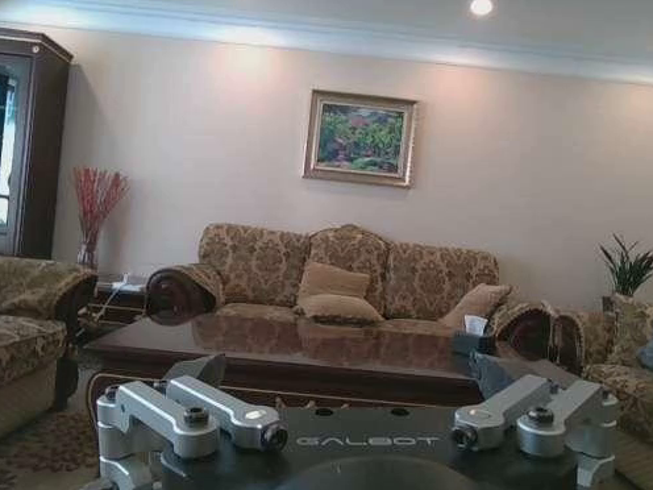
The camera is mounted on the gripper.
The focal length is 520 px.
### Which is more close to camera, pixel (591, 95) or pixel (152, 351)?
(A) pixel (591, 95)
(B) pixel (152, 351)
(B)

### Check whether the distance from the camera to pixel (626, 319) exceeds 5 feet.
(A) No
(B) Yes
(B)

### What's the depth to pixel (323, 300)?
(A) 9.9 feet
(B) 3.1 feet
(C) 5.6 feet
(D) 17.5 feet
(A)

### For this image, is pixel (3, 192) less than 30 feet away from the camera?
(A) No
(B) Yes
(B)

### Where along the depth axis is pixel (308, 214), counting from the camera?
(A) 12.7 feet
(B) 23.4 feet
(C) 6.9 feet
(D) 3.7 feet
(A)

